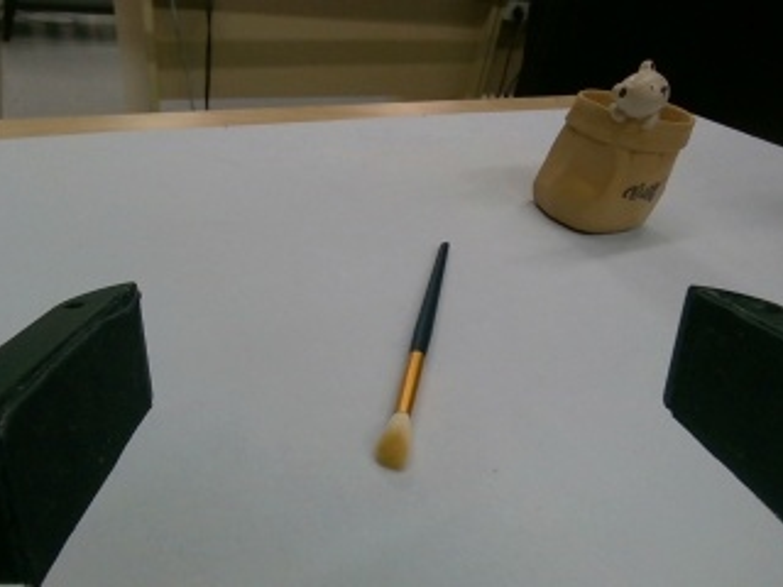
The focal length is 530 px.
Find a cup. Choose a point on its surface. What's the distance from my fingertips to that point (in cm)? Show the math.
Where the fingertips would meet: pixel (399, 303), depth ≈ 11.2 cm
Cup: pixel (605, 172), depth ≈ 32.8 cm
Forward = object depth - fingertip depth = 32.8 - 11.2 = 21.6 cm
Right of the fingertips ≈ 14.8 cm
Down from the fingertips ≈ -7.7 cm
Total distance = sqrt(forward^2 + right^2 + down^2) = sqrt(21.6^2 + 14.8^2 + (-7.7)^2) = 27.3 cm
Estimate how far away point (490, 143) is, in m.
0.482
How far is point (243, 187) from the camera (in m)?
0.344
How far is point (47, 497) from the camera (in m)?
0.064
